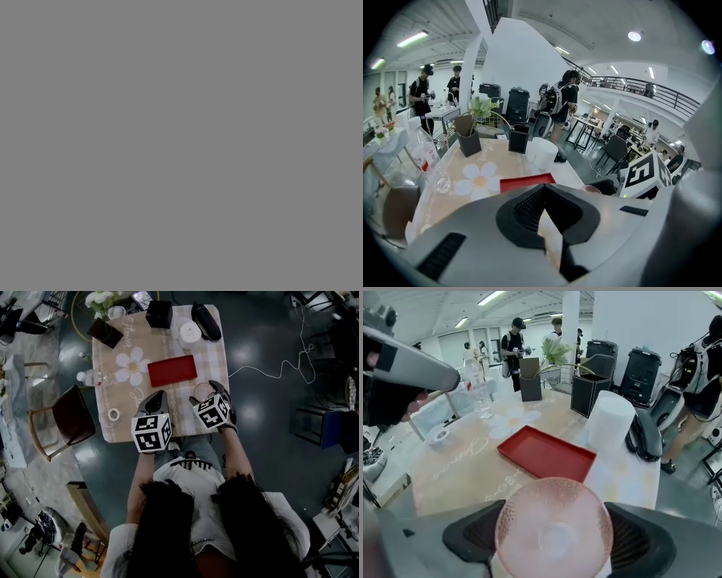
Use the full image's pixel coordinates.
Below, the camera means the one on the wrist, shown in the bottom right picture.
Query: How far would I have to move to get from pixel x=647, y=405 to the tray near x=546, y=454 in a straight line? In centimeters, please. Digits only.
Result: 261.4
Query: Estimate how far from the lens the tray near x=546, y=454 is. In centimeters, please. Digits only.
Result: 25.0
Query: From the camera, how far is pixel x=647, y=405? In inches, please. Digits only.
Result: 69.9
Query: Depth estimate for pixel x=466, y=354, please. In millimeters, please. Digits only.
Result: 282
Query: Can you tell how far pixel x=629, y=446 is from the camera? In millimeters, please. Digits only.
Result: 239
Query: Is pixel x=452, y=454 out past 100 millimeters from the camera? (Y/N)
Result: Y.
